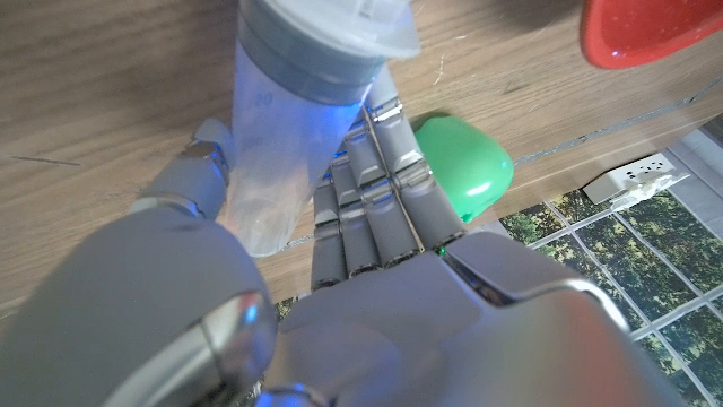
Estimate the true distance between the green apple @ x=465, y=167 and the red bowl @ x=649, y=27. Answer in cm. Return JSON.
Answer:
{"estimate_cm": 9.4}
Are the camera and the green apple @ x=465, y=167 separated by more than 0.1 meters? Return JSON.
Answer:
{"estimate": true}
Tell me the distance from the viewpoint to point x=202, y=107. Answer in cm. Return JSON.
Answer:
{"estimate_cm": 11.8}
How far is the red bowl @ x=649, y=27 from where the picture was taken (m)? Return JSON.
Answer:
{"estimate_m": 0.116}
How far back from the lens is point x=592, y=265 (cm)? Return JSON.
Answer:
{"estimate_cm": 51.3}
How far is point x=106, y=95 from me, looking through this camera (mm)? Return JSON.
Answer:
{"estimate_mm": 100}
